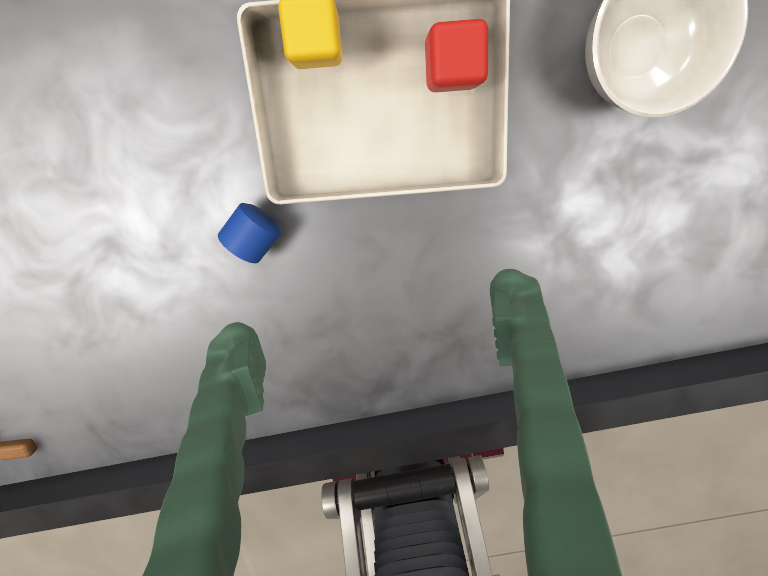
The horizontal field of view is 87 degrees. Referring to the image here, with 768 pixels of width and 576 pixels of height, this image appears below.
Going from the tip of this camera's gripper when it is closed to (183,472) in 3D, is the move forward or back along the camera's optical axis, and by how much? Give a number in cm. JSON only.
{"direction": "back", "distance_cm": 8.0}

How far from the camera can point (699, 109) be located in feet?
1.04

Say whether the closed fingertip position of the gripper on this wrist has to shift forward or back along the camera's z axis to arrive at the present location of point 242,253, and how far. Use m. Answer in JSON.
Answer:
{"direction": "forward", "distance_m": 0.137}

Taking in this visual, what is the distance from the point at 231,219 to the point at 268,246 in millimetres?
33

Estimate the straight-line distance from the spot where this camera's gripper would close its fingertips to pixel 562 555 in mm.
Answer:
121

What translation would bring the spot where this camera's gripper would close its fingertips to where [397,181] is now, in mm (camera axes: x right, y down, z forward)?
(15, -100, 155)

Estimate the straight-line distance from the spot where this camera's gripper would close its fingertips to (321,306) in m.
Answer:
0.20

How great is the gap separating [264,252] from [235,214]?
0.117ft

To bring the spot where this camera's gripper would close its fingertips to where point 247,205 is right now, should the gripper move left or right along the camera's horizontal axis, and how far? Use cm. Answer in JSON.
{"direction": "left", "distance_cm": 10.1}

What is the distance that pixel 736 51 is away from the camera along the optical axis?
0.878 ft

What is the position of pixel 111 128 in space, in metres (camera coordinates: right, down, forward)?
(-0.210, -0.123, 0.313)

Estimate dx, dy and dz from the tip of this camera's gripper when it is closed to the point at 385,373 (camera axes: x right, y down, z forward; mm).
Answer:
(5, 67, 214)

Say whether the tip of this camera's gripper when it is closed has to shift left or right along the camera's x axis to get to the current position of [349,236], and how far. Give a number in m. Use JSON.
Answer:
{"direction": "left", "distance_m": 0.025}

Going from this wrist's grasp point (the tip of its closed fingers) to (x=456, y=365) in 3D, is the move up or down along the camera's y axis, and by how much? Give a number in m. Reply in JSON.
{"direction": "down", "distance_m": 0.059}

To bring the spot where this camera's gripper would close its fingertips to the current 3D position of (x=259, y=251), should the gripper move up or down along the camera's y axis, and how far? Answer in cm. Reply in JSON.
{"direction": "up", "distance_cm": 4.3}

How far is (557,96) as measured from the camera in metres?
0.31

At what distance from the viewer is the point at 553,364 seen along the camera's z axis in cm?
10.3

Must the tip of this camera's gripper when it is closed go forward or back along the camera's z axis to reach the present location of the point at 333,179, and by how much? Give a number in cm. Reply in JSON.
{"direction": "forward", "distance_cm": 15.3}

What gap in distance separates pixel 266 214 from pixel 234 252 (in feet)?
0.14

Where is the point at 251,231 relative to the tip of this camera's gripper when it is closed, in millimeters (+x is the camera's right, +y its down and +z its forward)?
(-95, -56, 130)
